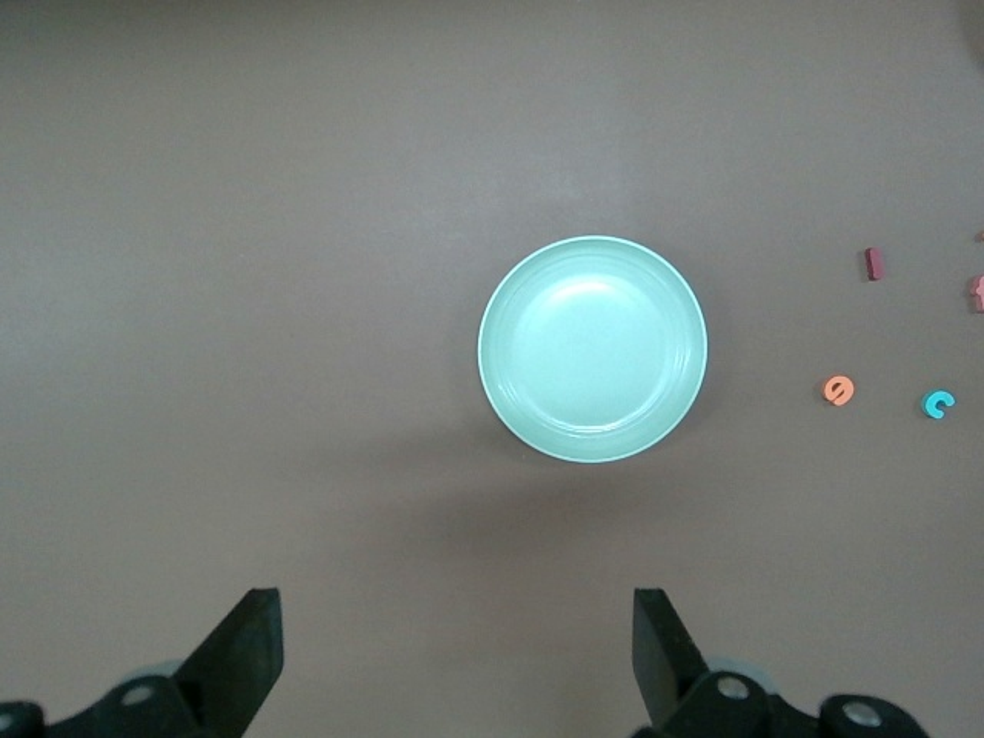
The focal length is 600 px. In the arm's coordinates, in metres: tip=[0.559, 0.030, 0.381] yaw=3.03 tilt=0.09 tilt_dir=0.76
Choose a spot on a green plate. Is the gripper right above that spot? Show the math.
Green plate: at (592, 334)
Spot straight below the gripper: (509, 380)
Offset right in the image: about 0.075 m
Offset up in the image: about 0.039 m
Image right, in the arm's axes = (cos(yaw), sin(yaw)) = (cos(3.03), sin(3.03)) = (-0.994, 0.111)
Image up, in the arm's axes = (-sin(yaw), cos(yaw)) = (-0.111, -0.994)
Move = offset right * image right + offset up * image up = 0.075 * (-0.994, 0.111) + 0.039 * (-0.111, -0.994) = (-0.079, -0.030) m
New position = tip + move = (0.559, 0.030) + (-0.079, -0.030) = (0.480, 0.000) m
Length of the move = sqrt((-0.079)^2 + (-0.030)^2) = 0.085 m
Lined up (within 0.02 m)? 0.085 >= 0.02, so no
